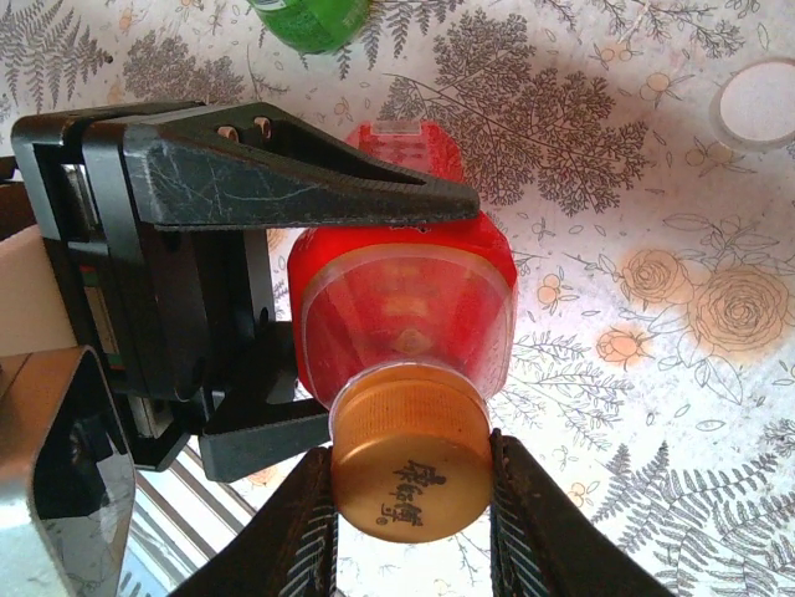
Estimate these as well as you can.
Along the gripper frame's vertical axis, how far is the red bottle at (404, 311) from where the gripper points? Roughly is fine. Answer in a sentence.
In the gripper frame, the vertical correction needed to align with the red bottle at (404, 311) is 2 cm up.
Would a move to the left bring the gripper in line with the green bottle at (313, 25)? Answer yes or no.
yes
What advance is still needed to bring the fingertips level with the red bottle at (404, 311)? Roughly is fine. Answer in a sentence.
To be level with the red bottle at (404, 311), the gripper must still advance 2 cm.
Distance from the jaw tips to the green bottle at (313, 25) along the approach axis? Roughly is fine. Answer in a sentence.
The green bottle at (313, 25) lies ahead of the gripper tips, along the gripper axis, by 25 cm.
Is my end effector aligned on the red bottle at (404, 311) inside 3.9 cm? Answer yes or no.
yes
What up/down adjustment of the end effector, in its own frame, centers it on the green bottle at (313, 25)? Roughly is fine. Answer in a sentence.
In the tool frame, the vertical correction needed to align with the green bottle at (313, 25) is 9 cm up.
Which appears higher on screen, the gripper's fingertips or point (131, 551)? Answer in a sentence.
In the image, the gripper's fingertips appear higher than point (131, 551).
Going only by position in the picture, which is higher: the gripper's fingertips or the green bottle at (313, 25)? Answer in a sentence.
The green bottle at (313, 25) is higher in the picture.
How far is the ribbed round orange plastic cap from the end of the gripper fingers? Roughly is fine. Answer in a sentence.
The gap between the jaw tips and the ribbed round orange plastic cap is about 2 cm.
